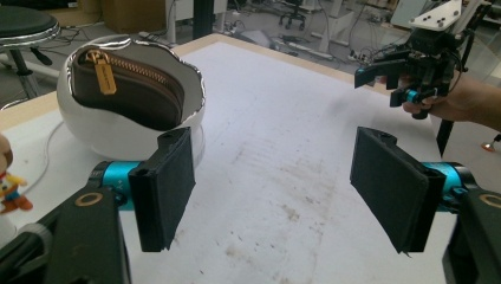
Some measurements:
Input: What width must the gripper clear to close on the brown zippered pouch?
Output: 1.7 in
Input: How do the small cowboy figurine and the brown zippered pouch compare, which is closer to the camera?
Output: the small cowboy figurine
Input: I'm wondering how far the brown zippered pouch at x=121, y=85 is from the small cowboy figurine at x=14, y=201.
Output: 3.8 in
